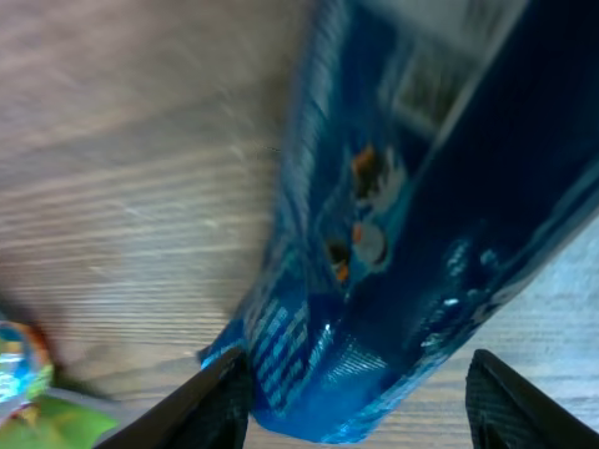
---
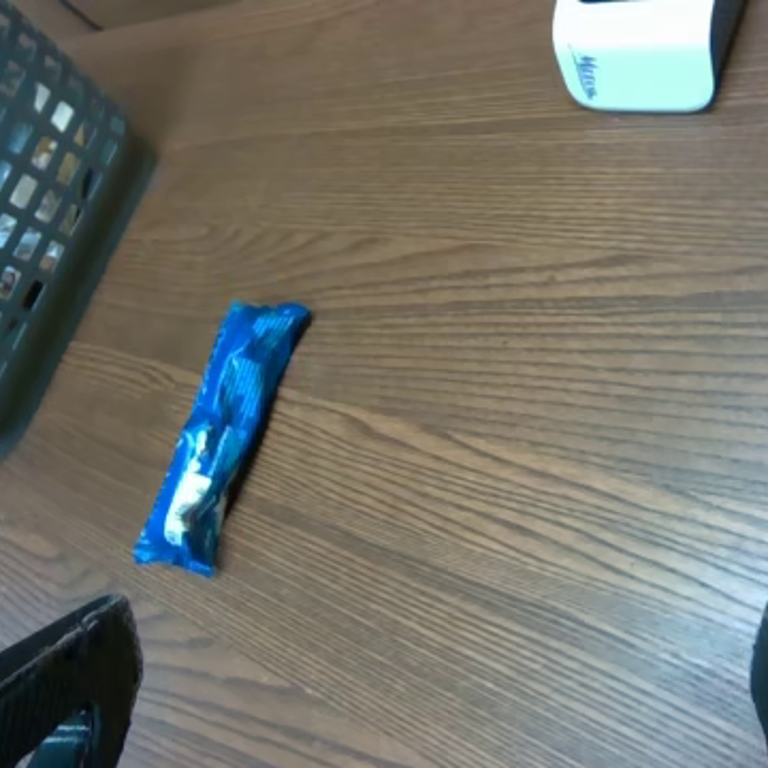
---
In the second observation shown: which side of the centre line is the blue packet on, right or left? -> Left
